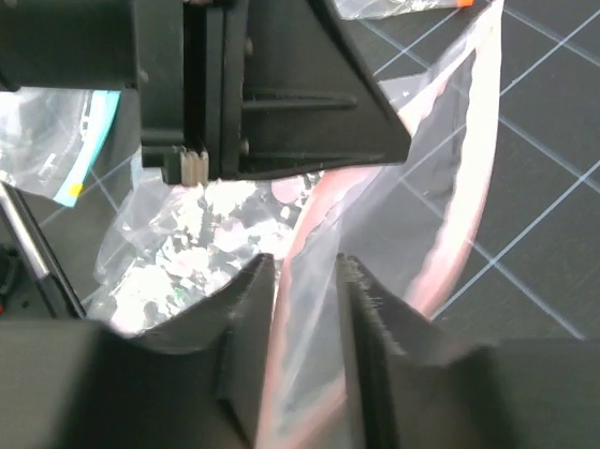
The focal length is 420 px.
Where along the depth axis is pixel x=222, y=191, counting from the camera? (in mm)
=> Around 383 mm.
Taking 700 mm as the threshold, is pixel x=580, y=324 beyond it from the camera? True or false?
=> False.
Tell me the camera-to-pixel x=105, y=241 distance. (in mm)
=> Around 401 mm.
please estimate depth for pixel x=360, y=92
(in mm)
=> Around 147 mm.
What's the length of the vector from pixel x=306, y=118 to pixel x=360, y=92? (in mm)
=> Around 22 mm.
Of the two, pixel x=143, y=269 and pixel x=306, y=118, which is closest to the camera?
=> Pixel x=306, y=118.
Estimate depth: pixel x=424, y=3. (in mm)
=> Around 428 mm.
